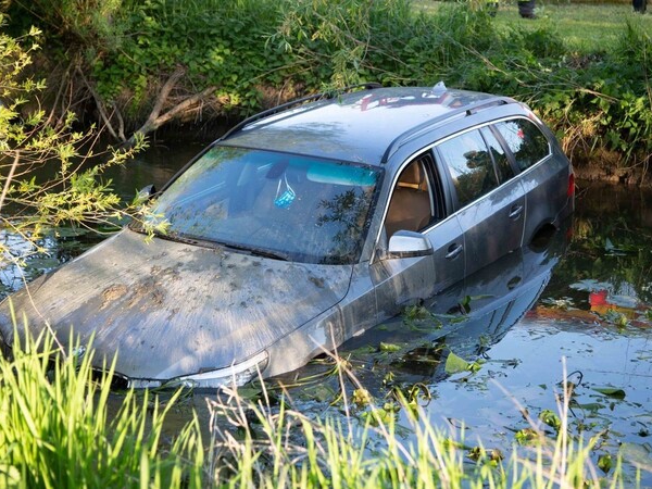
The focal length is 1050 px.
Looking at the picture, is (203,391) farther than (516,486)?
Yes

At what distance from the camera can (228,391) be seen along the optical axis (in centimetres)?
403

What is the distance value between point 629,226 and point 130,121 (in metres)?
6.69

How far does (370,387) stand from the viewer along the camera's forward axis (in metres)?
6.13

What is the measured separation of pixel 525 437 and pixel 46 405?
2.66 metres

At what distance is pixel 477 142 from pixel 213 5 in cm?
748

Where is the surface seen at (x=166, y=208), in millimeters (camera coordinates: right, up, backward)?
(-1079, 247, -7126)

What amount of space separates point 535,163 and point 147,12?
291 inches

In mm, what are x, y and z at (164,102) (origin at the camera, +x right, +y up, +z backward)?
(-2112, 1857, -13759)

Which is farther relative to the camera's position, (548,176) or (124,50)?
(124,50)

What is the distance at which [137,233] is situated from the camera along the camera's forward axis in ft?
23.1

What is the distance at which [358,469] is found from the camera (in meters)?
3.67

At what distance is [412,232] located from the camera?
6797 millimetres

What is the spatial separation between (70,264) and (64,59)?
25.4 ft

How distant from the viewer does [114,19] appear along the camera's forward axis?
1377 centimetres

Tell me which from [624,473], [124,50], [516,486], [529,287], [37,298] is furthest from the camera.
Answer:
[124,50]

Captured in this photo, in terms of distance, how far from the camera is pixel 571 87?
1166 centimetres

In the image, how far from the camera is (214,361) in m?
5.66

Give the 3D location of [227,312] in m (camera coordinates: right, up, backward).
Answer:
(-0.56, -0.39, -5.96)

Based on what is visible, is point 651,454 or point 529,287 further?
point 529,287

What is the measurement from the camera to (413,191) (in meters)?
7.44

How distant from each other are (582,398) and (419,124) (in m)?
2.39

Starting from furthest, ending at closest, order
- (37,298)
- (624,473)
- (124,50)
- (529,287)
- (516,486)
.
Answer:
1. (124,50)
2. (529,287)
3. (37,298)
4. (624,473)
5. (516,486)
